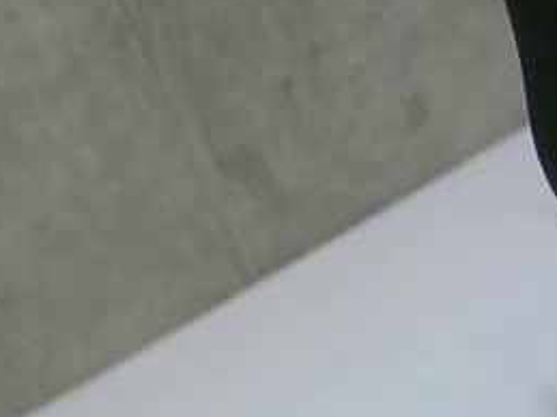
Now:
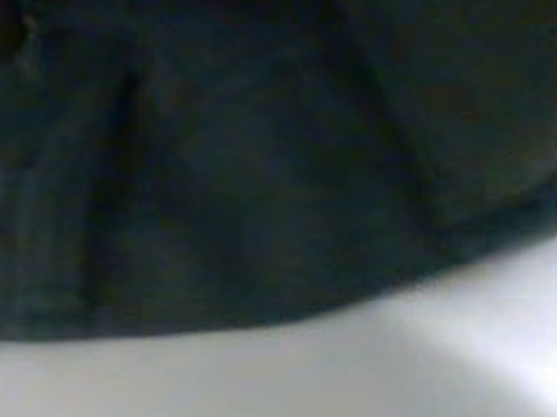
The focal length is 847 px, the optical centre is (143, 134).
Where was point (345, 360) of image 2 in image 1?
out of view
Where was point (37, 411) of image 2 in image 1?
out of view
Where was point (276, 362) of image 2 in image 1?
out of view
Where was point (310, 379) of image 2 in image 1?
out of view
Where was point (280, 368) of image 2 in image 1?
out of view
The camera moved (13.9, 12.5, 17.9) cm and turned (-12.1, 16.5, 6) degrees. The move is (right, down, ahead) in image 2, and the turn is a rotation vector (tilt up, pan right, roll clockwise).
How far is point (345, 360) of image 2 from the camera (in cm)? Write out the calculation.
In image 1: out of view, so can't triangulate
Depth ≈ 27.3 cm
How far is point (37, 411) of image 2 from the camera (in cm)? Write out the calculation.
In image 1: out of view, so can't triangulate
Depth ≈ 28.4 cm
